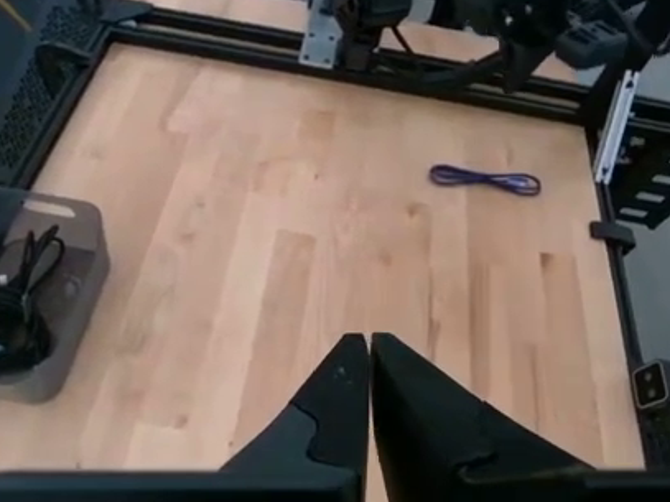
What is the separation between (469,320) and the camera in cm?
61.5

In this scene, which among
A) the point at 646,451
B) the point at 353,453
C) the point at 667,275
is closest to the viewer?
the point at 353,453

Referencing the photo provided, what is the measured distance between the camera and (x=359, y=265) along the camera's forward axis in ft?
2.08

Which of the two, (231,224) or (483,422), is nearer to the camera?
(483,422)

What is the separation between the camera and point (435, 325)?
0.60m

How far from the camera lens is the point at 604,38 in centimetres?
44.5

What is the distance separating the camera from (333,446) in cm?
6.0

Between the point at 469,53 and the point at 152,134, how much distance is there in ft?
1.70

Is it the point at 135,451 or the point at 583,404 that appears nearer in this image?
the point at 135,451

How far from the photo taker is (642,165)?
2.838 ft

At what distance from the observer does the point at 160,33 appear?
0.79 metres

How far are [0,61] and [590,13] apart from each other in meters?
2.05

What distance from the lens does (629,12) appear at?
2.313ft

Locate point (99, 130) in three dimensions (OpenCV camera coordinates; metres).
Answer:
(-0.308, -0.157, 0.688)

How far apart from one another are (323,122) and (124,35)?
0.32 metres

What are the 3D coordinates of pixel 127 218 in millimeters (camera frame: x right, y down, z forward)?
(-245, -39, 622)

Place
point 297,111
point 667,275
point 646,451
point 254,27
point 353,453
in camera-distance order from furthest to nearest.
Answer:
point 667,275 > point 254,27 > point 297,111 > point 646,451 > point 353,453

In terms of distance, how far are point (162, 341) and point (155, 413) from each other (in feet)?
0.25

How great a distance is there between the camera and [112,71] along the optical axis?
74.8 centimetres

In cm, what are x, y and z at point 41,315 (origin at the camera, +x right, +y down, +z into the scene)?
(-29.3, 6.4, 51.9)

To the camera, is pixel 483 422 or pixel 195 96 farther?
pixel 195 96

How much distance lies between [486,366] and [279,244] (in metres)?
0.27

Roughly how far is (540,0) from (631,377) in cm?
41.3
